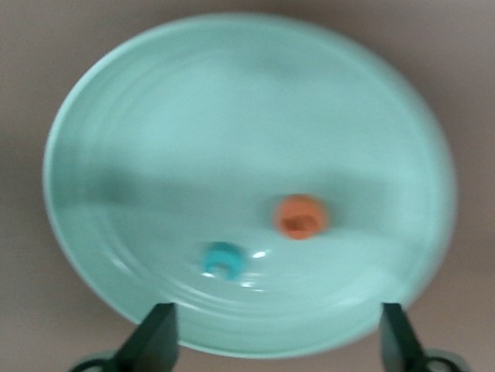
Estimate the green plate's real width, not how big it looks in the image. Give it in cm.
20.9 cm

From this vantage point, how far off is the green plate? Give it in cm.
20.5 cm

